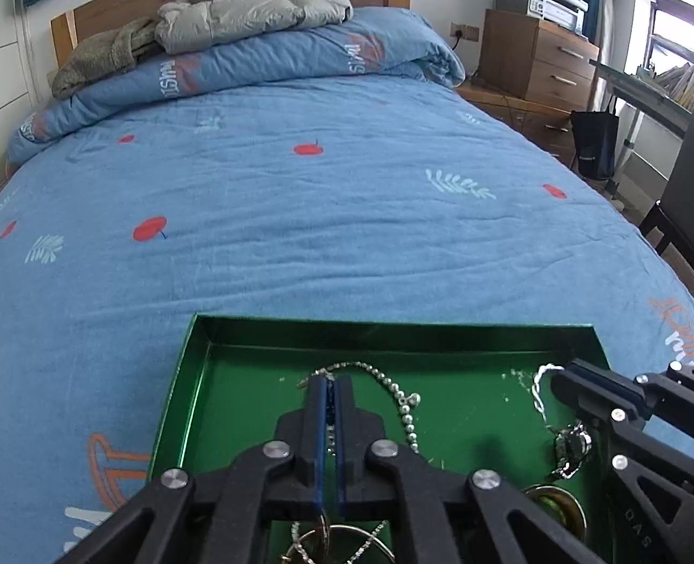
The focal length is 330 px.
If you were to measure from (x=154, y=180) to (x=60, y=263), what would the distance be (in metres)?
0.185

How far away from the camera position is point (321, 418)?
92 millimetres

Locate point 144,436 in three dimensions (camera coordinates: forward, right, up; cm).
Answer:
(16.8, -13.1, -10.0)

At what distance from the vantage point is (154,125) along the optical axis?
60.1cm

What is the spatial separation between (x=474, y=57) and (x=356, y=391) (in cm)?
183.1

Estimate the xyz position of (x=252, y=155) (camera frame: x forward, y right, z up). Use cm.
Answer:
(44.9, -13.8, 18.8)

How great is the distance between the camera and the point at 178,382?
16.9 cm

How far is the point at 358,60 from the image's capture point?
2.728ft

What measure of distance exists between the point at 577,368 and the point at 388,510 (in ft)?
0.450

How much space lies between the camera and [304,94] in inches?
27.71

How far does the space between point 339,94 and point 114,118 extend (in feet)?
2.173

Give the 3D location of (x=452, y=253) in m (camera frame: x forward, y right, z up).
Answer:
(0.312, 0.103, 0.028)

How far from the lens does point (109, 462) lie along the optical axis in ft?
0.492

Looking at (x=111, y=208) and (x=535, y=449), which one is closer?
(x=535, y=449)

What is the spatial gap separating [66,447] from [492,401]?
0.309 meters

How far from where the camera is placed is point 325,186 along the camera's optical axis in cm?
38.3

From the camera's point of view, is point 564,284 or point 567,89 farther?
point 567,89

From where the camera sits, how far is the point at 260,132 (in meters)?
0.517

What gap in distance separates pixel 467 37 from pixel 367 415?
1.855 metres

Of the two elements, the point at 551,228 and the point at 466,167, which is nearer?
the point at 551,228

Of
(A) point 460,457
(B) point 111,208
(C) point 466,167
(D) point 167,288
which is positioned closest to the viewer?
(A) point 460,457

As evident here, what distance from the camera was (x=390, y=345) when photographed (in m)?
0.217

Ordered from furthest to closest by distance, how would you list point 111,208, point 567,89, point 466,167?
point 567,89
point 466,167
point 111,208
